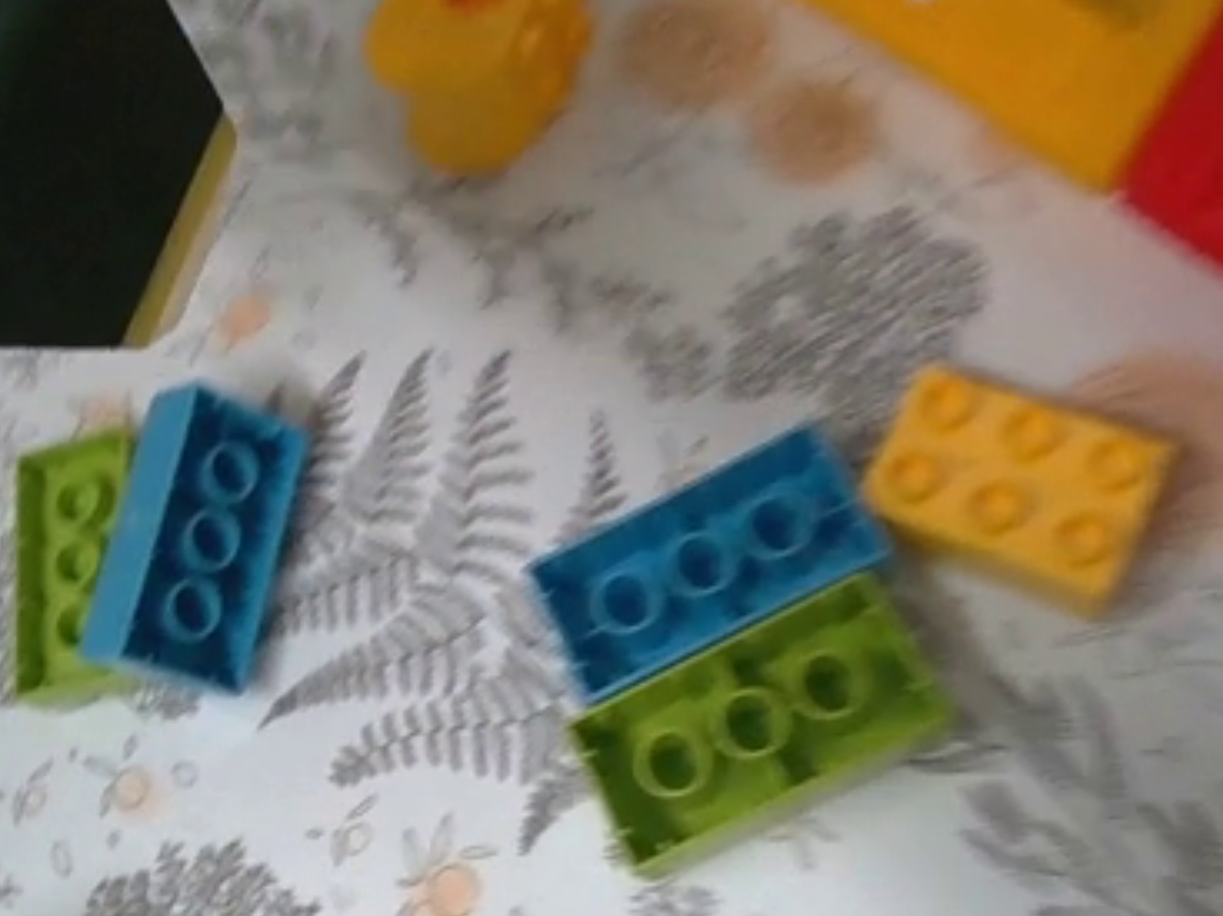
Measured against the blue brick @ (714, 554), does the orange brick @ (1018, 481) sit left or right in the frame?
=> right
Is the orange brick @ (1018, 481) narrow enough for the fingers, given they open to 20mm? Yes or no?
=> no
